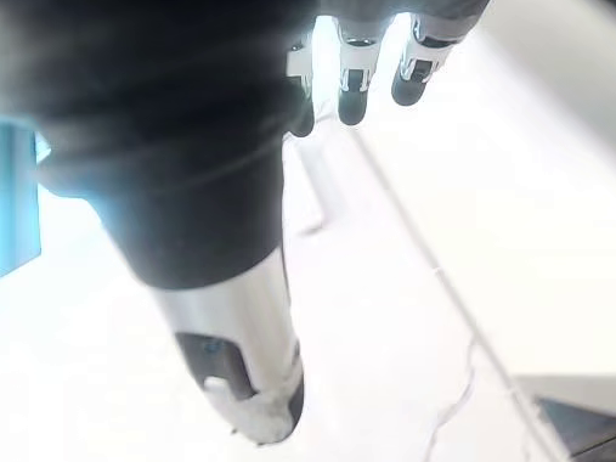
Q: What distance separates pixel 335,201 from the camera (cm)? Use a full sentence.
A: Pixel 335,201 lies at roughly 77.5 centimeters from the camera.
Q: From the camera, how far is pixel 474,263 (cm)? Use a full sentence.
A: The distance between the lens and pixel 474,263 is 55.2 centimeters.
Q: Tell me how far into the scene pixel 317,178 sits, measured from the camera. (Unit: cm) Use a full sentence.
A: Seen from the camera, pixel 317,178 lies at a depth of 81.0 centimeters.
